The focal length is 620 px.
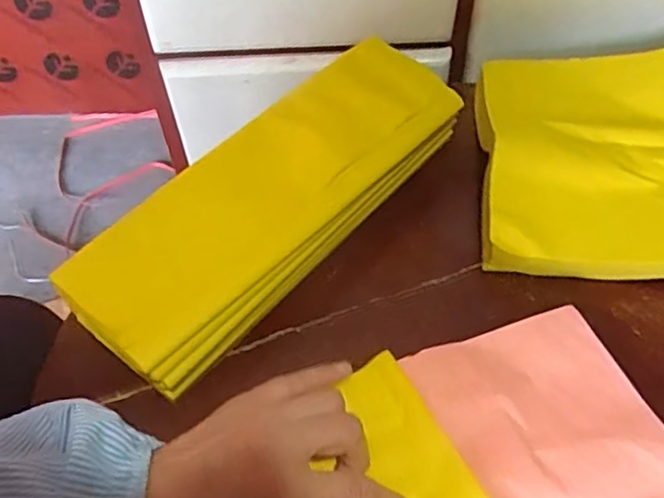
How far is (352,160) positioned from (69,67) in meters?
1.073

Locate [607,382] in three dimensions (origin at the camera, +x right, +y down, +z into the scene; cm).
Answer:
(18.7, 9.0, 42.6)

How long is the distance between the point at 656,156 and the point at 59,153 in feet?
4.080

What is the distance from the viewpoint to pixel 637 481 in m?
0.384

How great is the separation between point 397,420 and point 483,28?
480 millimetres

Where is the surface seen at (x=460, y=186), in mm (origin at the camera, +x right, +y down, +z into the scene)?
(129, -63, 627)

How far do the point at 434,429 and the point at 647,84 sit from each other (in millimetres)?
417

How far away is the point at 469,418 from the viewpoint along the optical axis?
407 mm

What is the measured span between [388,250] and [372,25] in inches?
10.93

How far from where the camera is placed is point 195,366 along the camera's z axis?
16.79 inches

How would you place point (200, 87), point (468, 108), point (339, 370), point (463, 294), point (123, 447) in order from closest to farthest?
point (123, 447) → point (339, 370) → point (463, 294) → point (468, 108) → point (200, 87)

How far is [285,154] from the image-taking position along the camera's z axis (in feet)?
1.602

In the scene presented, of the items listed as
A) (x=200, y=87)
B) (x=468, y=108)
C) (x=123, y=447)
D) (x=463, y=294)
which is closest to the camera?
(x=123, y=447)

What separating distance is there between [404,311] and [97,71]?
3.640ft

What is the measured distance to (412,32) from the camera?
69.8cm

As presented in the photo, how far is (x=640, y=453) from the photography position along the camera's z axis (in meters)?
0.395

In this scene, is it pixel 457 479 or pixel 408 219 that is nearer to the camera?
pixel 457 479

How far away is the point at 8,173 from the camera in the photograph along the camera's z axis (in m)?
1.305

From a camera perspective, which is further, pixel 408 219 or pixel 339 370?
pixel 408 219

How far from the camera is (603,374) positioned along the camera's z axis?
42.9 cm

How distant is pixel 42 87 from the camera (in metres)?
1.375

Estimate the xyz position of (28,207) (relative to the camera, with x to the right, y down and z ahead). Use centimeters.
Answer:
(-62.4, -8.5, 126.4)

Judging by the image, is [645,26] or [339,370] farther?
[645,26]
